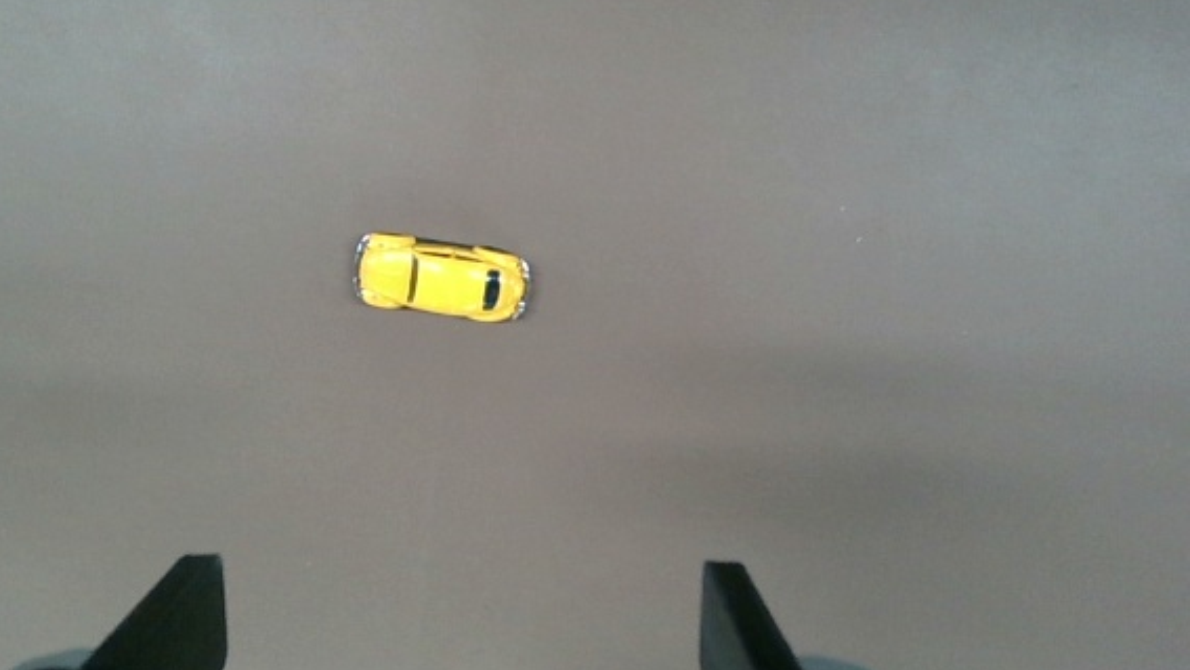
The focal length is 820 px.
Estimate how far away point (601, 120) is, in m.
0.52
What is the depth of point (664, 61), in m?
0.52
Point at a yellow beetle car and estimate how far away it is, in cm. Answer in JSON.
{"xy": [441, 278], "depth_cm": 50.3}
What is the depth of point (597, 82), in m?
0.52
